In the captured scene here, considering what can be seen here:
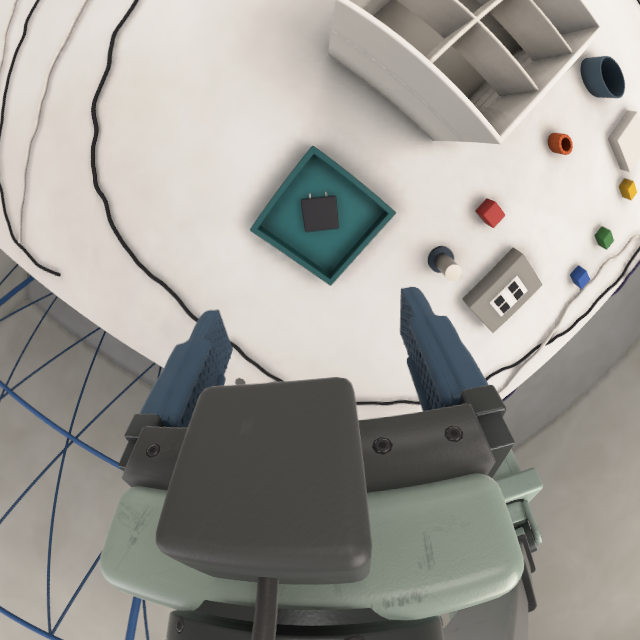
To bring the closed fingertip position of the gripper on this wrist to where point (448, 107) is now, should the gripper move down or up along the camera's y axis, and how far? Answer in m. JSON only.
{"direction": "up", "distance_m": 0.180}

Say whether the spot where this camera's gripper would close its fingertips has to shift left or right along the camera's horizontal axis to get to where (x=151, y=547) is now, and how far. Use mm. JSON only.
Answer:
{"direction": "left", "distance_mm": 32}

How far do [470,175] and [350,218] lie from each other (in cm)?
17.8

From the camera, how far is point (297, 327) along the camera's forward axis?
0.466m

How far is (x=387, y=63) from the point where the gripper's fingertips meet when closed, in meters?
0.235

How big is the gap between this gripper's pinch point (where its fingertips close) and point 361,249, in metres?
0.235

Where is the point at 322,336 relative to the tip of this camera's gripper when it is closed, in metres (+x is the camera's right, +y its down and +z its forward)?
(0.009, 0.026, 0.318)

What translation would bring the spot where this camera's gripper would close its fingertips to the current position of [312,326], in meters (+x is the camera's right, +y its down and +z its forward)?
(-0.007, 0.010, 0.307)

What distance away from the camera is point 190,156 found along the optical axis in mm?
321

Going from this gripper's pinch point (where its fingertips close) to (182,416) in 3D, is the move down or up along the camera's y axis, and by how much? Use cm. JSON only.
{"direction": "down", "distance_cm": 3.6}

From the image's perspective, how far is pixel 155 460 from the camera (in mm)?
65

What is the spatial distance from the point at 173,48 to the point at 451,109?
34.3 centimetres

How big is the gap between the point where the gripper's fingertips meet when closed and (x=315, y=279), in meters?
0.270

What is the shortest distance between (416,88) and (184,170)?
0.963 ft

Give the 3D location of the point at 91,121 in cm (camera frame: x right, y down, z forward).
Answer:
(-32.8, -28.5, 27.2)

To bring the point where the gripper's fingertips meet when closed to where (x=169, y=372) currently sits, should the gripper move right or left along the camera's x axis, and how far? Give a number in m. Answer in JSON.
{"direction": "left", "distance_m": 0.057}

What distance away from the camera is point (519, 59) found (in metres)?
0.202

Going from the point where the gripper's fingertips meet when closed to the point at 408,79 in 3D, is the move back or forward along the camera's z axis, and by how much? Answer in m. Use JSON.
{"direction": "forward", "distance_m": 0.036}

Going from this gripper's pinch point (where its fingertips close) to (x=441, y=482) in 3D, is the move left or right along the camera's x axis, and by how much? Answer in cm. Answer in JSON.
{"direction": "right", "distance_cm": 3.1}

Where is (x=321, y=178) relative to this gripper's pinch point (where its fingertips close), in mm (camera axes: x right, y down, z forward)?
(7, -173, 179)
